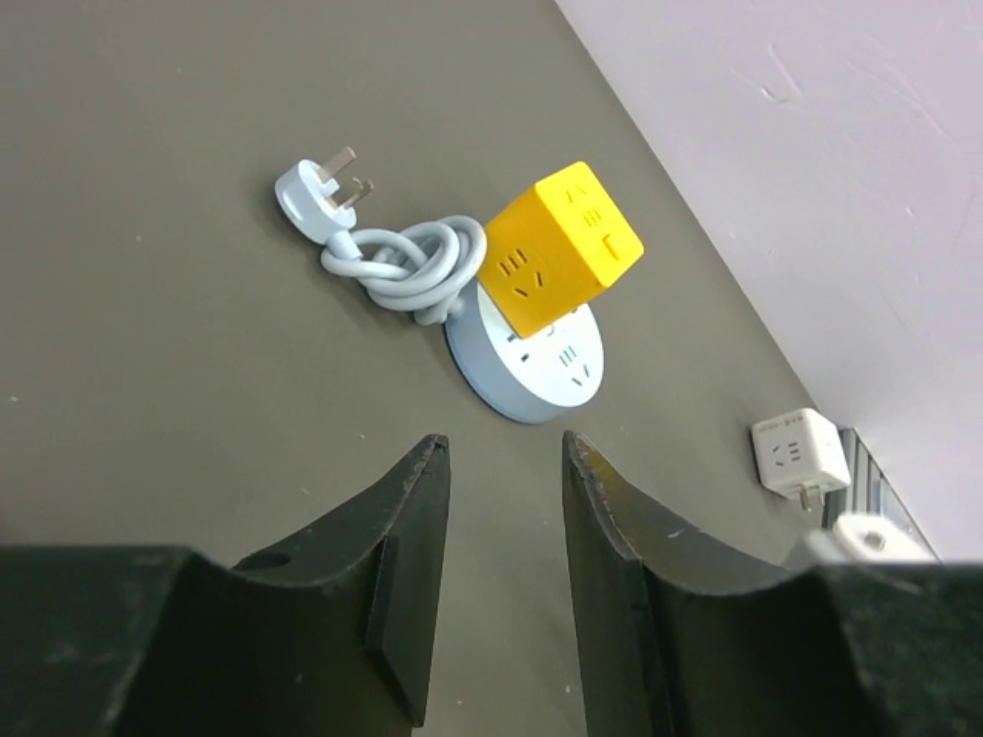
Should the camera pan left to bring the white adapter to the centre of the shot?
Answer: No.
In the camera image, the round pale-blue socket is absent from which side of the white corded plug at (314,192): left or right?
Answer: Left.
I want to add a text label beside the white adapter on its side away from the gripper. Should it go to the right or left of the white adapter?
Answer: Right.
If the camera image is displayed rotated a half-turn, which side, right or left, would the white corded plug at (314,192) be on relative to the round pale-blue socket?
Answer: Right.
When rendering a z-buffer whose values increase with distance from the camera, which has the smaller value, the white adapter or the round pale-blue socket?
Answer: The round pale-blue socket.
